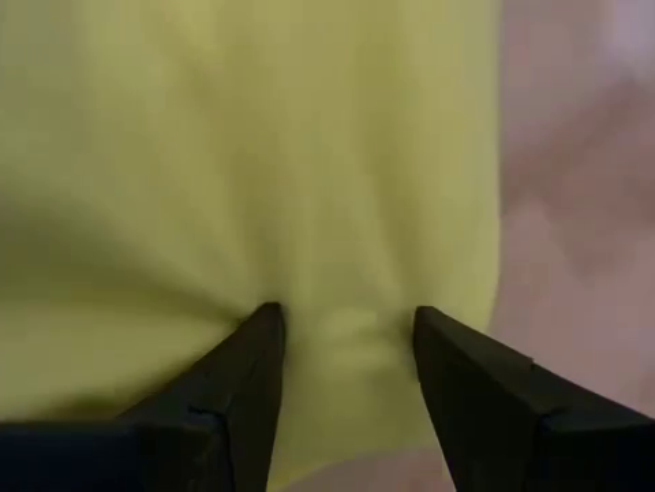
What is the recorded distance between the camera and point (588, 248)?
0.167 m

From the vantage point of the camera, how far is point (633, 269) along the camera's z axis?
0.581 ft

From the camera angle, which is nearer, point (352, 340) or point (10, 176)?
point (10, 176)

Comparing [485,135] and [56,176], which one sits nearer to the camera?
[56,176]

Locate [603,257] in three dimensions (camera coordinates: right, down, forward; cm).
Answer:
(10.5, 0.4, 17.0)

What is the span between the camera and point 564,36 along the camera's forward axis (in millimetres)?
167

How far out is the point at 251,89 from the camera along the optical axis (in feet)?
0.379

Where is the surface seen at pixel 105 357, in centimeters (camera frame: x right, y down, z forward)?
(-5.1, 2.6, 10.0)

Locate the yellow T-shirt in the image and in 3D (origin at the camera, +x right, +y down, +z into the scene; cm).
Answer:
(345, 339), at (0.5, 2.6, 12.4)

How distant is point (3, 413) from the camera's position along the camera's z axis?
0.300ft

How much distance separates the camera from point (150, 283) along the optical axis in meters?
0.103

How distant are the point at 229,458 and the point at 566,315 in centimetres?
14.1

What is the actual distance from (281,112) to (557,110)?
107 millimetres

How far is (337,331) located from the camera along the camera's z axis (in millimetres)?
123

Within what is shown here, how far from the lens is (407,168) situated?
131 mm

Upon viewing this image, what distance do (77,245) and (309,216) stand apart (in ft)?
0.186

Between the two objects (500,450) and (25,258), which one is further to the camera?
(25,258)

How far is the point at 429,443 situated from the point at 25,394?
10.9 cm
